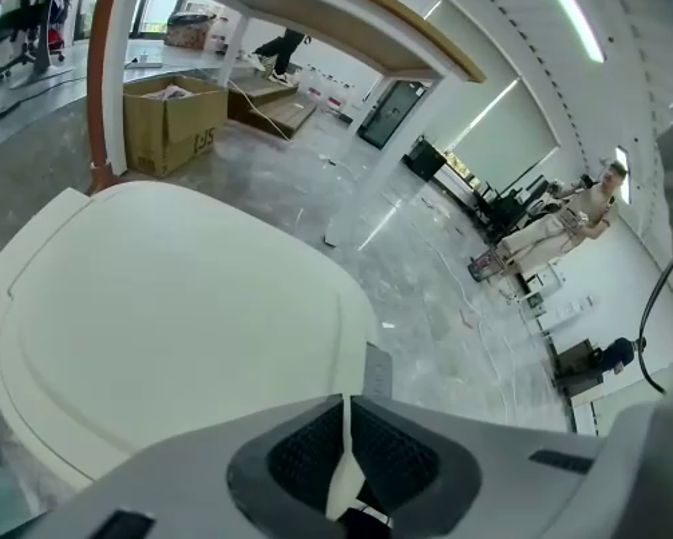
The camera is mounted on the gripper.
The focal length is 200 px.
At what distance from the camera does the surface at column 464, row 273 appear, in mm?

1534 millimeters

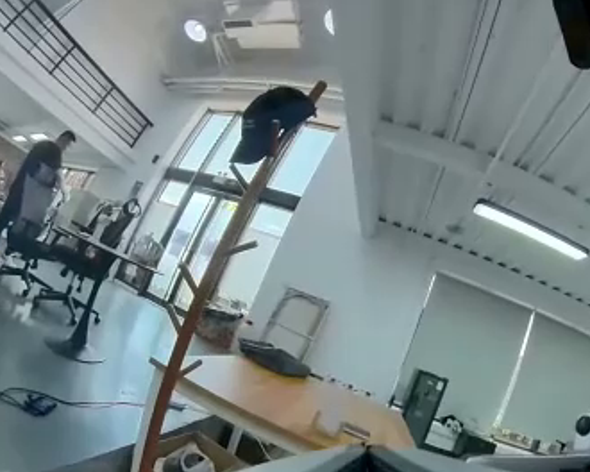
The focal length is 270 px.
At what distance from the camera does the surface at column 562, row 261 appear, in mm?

2300 millimeters

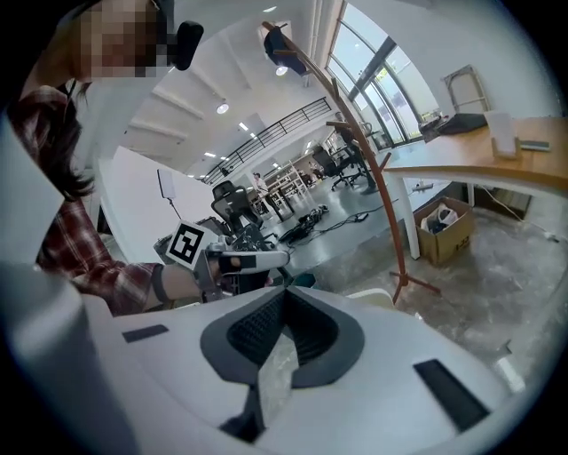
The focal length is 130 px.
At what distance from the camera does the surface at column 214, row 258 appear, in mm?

183 millimeters

